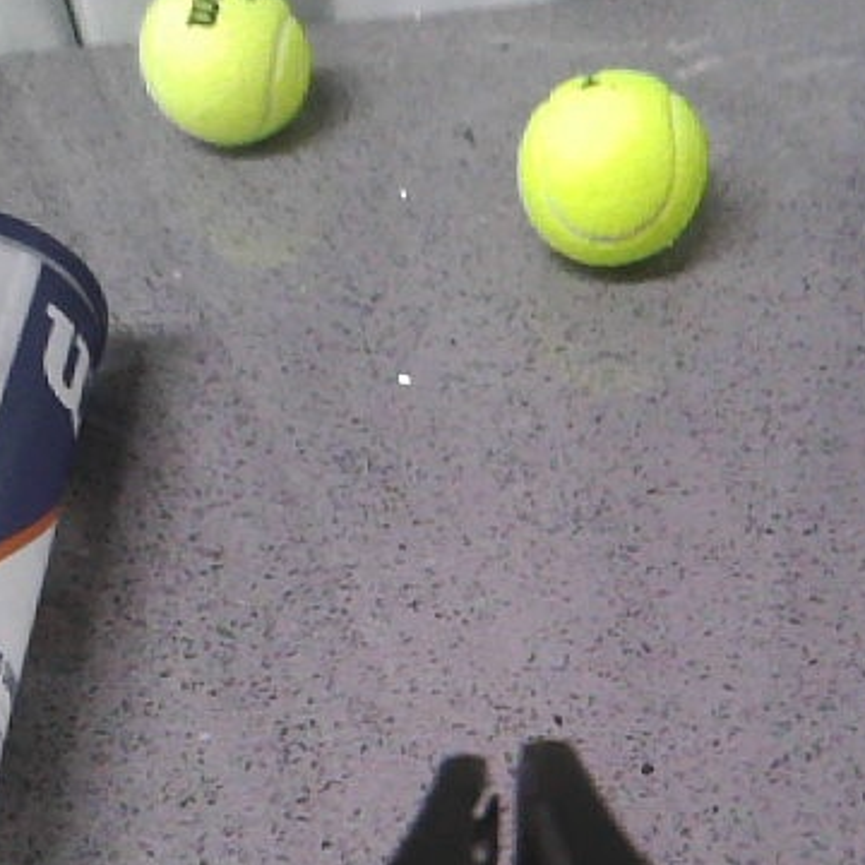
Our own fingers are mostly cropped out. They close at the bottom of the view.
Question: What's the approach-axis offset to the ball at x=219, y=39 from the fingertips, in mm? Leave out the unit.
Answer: 403

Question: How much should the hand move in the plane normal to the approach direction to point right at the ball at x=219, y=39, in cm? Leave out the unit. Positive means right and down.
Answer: [-11.7, -8.2]

